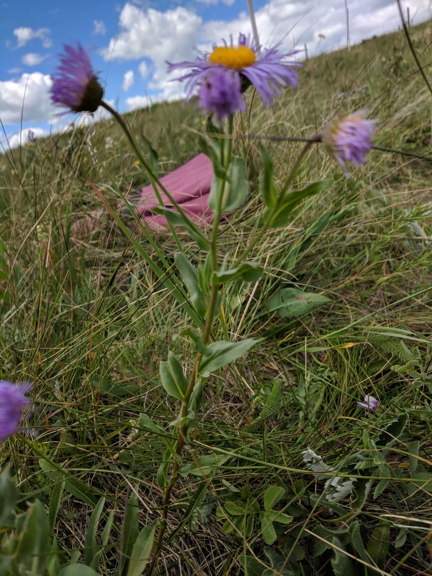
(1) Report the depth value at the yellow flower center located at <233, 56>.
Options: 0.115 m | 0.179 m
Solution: 0.179 m
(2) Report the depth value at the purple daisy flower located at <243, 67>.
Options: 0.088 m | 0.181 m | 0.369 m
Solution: 0.181 m
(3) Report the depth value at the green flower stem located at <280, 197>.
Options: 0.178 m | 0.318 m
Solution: 0.178 m
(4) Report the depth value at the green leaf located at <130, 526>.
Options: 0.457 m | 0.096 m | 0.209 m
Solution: 0.209 m
